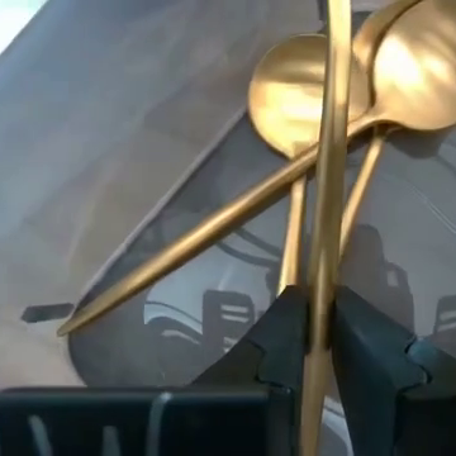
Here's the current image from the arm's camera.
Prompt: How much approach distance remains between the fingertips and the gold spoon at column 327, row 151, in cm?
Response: 2.0

